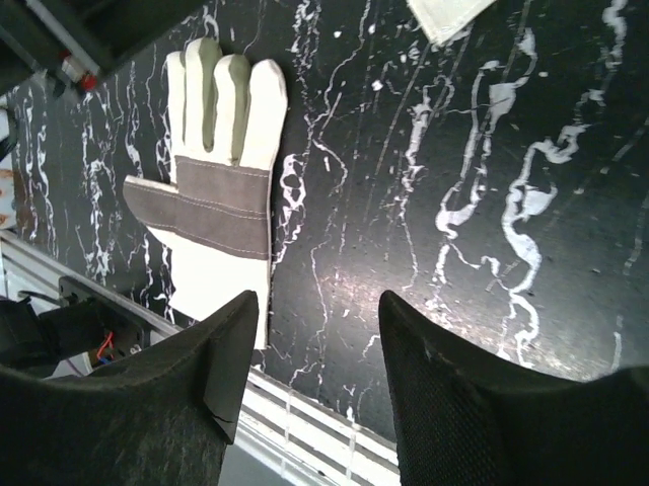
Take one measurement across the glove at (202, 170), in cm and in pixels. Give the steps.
Real span: about 26.0 cm
Edges: (190, 316), (214, 41)
Span in the image = sqrt((214 - 190)^2 + (316 - 41)^2) = 276 px
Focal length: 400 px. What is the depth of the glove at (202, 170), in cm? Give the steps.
Distance = focal length * real span / span in the image = 400 * 26.0 / 276 = 37.7 cm
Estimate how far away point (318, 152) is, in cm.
29.8
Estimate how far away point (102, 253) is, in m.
0.496
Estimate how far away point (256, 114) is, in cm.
31.1
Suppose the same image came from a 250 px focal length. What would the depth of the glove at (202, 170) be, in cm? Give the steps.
Distance = focal length * real span / span in the image = 250 * 26.0 / 276 = 23.6 cm
